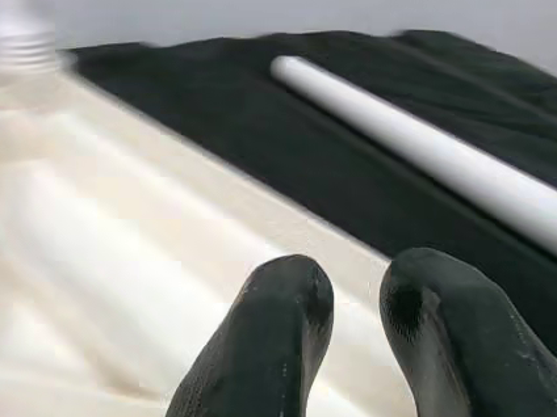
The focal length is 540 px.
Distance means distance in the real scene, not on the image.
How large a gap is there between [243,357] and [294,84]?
1.536 feet

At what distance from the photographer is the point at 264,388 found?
59mm

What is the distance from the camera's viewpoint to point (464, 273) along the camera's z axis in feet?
0.26

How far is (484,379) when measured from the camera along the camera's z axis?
58 millimetres

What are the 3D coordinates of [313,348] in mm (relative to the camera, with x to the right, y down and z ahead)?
(5, 20, 75)

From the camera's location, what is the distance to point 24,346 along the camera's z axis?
211 millimetres

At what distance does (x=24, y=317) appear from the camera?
22.3 cm

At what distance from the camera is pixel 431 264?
0.276 feet

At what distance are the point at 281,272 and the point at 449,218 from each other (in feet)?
0.95

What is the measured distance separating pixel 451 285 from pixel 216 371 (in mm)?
36

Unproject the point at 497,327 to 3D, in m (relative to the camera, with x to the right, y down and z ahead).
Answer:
(0.028, 0.015, 0.065)

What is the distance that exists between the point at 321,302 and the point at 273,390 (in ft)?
0.09

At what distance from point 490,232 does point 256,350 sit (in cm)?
31.0

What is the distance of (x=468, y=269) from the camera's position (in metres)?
0.08

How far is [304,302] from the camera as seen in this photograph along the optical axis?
77mm

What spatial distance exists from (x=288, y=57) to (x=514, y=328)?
1.742ft

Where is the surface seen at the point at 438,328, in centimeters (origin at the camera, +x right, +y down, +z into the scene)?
(2.1, 1.6, 6.9)

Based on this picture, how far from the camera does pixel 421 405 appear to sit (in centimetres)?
7.6
